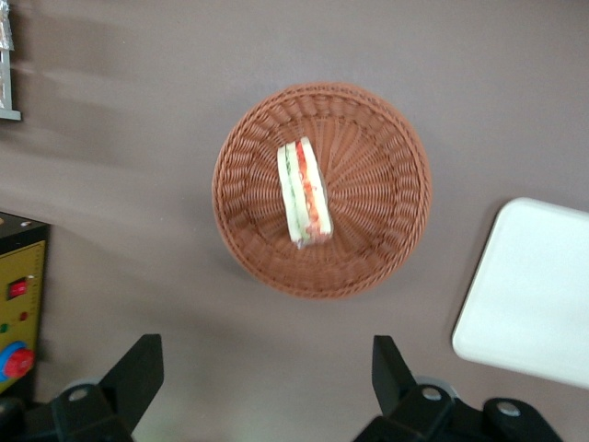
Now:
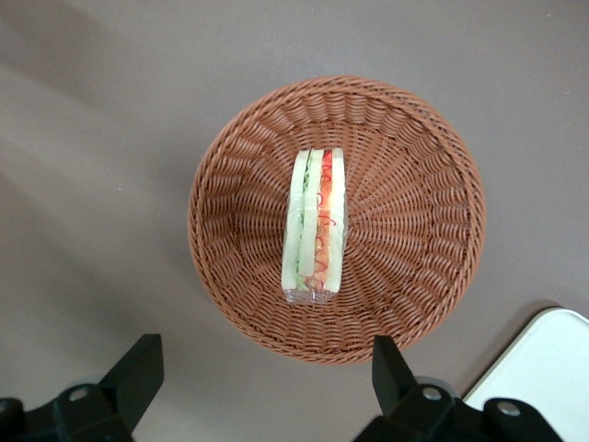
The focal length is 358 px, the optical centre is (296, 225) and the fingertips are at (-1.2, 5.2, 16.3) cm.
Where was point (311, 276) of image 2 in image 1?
[309, 226]
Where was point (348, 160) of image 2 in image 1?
[315, 143]
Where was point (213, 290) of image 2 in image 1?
[250, 267]
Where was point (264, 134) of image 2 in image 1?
[250, 145]
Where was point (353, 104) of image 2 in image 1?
[304, 103]
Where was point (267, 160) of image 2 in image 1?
[258, 163]
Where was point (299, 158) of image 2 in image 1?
[279, 153]
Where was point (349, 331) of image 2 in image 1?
[358, 267]
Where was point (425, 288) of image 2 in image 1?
[403, 217]
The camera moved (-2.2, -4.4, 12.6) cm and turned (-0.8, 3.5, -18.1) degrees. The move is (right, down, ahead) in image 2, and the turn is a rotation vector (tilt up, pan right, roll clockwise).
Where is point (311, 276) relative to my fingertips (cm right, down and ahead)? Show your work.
Same point in image 1: (309, 226)
Lens distortion: small
Corrected for the turn = (309, 226) rotated by (0.8, -3.5, 18.1) degrees = (287, 222)
Parallax in y = 222 - 276 = -54 px
Pixels from centre = 222 - 225 = -3 px
Depth = (focal length * move down - pixels from centre * move ahead) / parallax = (358 * (-4.4) - (-3) * 12.6) / (-54) = (-1575.2 - (-37.8)) / (-54) = -1537.4 / (-54) = 28.5 cm
Right of the camera = (x - centre x) * depth / focal length = (311 - 296) * 28.5 / 358 = 1.2 cm
Down from the camera = (y - centre y) * depth / focal length = (276 - 225) * 28.5 / 358 = 4.1 cm
From the fingertips = (right, down, depth) - fingertips = (1.2, 4.1, 28.5) - (-1.2, 5.2, 16.3) = (2.4, -1.1, 12.2) cm
Would the fingertips close on that exact spot? no
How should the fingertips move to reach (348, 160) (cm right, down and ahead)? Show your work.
Same point in image 1: (315, 143)
Lens distortion: small
Corrected for the turn = (315, 143) rotated by (0.8, -3.5, 18.1) degrees = (319, 145)
Parallax in x = 319 - 348 = -29 px
Pixels from centre = 319 - 296 = 23 px
Depth = (focal length * move right - pixels from centre * move ahead) / parallax = (358 * (-2.2) - 23 * 12.6) / (-29) = (-787.6 - 289.8) / (-29) = -1077.4 / (-29) = 37.2 cm
Right of the camera = (x - centre x) * depth / focal length = (348 - 296) * 37.2 / 358 = 5.4 cm
Down from the camera = (y - centre y) * depth / focal length = (160 - 225) * 37.2 / 358 = -6.8 cm
From the fingertips = (right, down, depth) - fingertips = (5.4, -6.8, 37.2) - (-1.2, 5.2, 16.3) = (6.6, -12.0, 20.9) cm
Would the fingertips close on that exact spot? no
